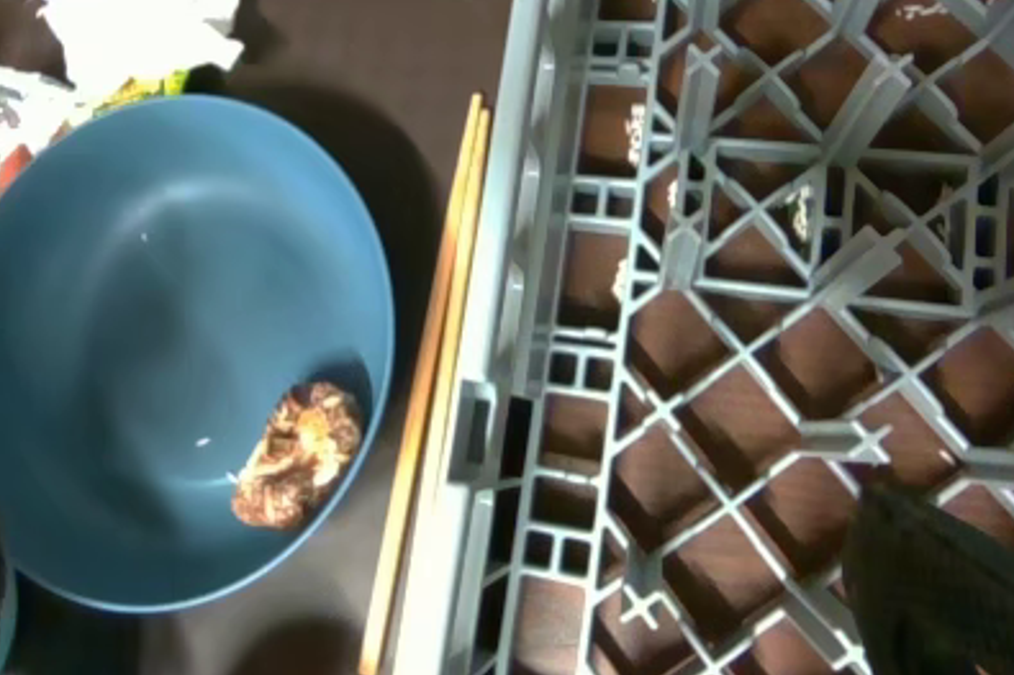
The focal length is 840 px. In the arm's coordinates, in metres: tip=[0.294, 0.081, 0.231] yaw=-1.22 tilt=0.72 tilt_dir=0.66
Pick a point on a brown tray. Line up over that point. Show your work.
Brown tray: at (370, 19)
Spot straight below the gripper: (585, 497)
Error right in the picture ≈ -0.088 m
Error up in the picture ≈ 0.211 m
Picture right, in the arm's axes = (cos(yaw), sin(yaw)) = (cos(-1.22), sin(-1.22)) = (0.344, -0.939)
Picture up, in the arm's axes = (-sin(yaw), cos(yaw)) = (0.939, 0.344)
Move = error right × picture right + error up × picture up = -0.088 × (0.344, -0.939) + 0.211 × (0.939, 0.344) = (0.168, 0.155) m
Goal = tip + move = (0.294, 0.081) + (0.168, 0.155) = (0.462, 0.236) m
Length of the move = √(0.168² + 0.155²) = 0.229 m
Lined up before the move (within 0.02 m)? 0.229 ≥ 0.02, so no
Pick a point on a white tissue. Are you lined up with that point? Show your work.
White tissue: at (137, 11)
Spot straight below the gripper: (585, 497)
Error right in the picture ≈ -0.198 m
Error up in the picture ≈ 0.219 m
Picture right, in the arm's axes = (cos(yaw), sin(yaw)) = (cos(-1.22), sin(-1.22)) = (0.344, -0.939)
Picture up, in the arm's axes = (-sin(yaw), cos(yaw)) = (0.939, 0.344)
Move = error right × picture right + error up × picture up = -0.198 × (0.344, -0.939) + 0.219 × (0.939, 0.344) = (0.138, 0.261) m
Goal = tip + move = (0.294, 0.081) + (0.138, 0.261) = (0.432, 0.342) m
Length of the move = √(0.138² + 0.261²) = 0.295 m
Lined up (within 0.02 m)? 0.295 ≥ 0.02, so no
